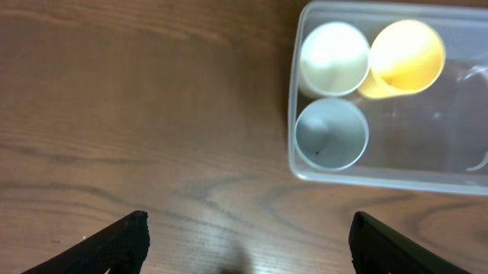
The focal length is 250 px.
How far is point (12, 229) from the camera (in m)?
0.346
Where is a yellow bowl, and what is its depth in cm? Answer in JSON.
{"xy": [407, 57], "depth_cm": 28.7}
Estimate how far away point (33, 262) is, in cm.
34.4
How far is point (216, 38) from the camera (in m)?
0.351
